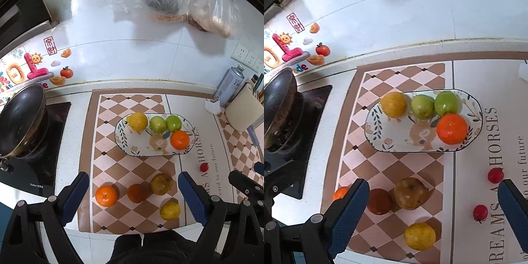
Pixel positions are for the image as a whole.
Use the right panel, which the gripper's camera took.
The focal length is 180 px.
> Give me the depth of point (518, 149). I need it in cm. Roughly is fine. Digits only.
32
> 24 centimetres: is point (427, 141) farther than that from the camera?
yes
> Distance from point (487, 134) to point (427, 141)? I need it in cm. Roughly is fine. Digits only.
13
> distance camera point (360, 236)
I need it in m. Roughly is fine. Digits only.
0.36
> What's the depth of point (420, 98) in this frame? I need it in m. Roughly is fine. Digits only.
0.39
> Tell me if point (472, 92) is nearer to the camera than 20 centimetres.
no
